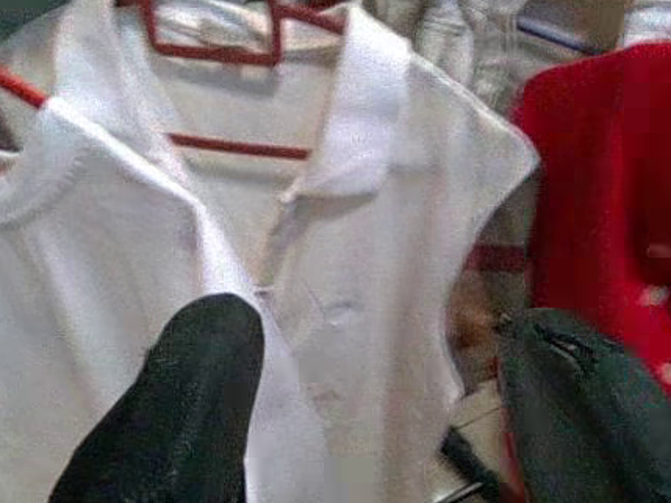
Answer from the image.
The distance from the surface at (488,11) to the surface at (643,94) is 19.3 centimetres.
The distance from the surface at (330,308) to the surface at (229,133) is 12.8 centimetres.
The distance from the surface at (144,50) to the surface at (332,30) is 10.1 centimetres.
In camera coordinates, the surface at (332,30) has a depth of 32.8 centimetres.
From the lens, the surface at (229,133) is about 35.9 centimetres away.
Seen from the camera, the surface at (144,50) lies at a depth of 34.2 centimetres.
